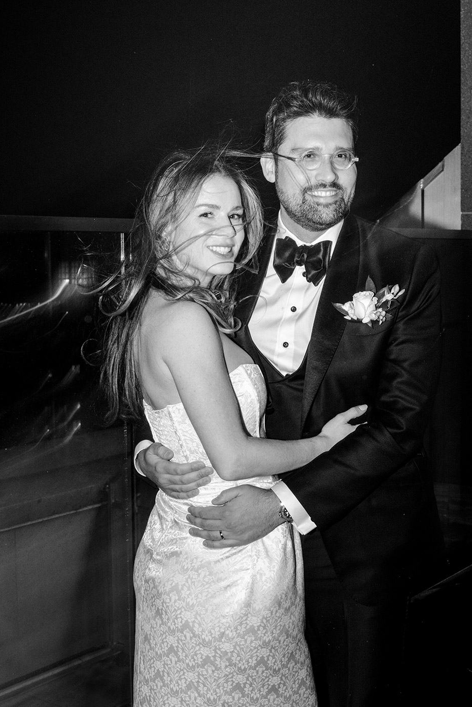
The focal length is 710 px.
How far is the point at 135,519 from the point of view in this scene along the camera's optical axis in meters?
2.36

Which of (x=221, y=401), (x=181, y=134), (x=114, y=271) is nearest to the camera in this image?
(x=221, y=401)

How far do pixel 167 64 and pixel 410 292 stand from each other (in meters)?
0.82

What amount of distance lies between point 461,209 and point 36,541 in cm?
217

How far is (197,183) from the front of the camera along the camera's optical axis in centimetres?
160

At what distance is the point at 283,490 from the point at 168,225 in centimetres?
67

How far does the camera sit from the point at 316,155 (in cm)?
181

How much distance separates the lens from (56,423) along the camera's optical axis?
2.12 m

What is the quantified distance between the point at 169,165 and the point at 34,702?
5.33 feet

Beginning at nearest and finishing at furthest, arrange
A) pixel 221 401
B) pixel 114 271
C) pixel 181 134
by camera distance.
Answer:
pixel 221 401 → pixel 181 134 → pixel 114 271

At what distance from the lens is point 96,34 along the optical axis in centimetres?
160

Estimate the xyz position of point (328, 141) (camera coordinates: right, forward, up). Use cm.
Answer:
(24, 181, 54)

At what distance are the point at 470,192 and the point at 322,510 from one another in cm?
191

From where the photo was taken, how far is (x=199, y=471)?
1.61m

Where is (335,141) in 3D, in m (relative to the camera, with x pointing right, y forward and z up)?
(0.25, 1.82, 0.54)

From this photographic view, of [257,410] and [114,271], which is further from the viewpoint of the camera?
[114,271]

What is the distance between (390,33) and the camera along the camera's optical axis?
7.27 ft

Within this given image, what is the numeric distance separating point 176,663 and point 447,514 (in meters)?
1.84

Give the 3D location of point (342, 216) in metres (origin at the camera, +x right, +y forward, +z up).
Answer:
(0.29, 1.91, 0.37)

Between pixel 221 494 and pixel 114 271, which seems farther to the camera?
pixel 114 271

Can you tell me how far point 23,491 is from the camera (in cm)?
205

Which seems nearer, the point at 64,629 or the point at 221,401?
the point at 221,401

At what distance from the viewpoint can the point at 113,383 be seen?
1810mm
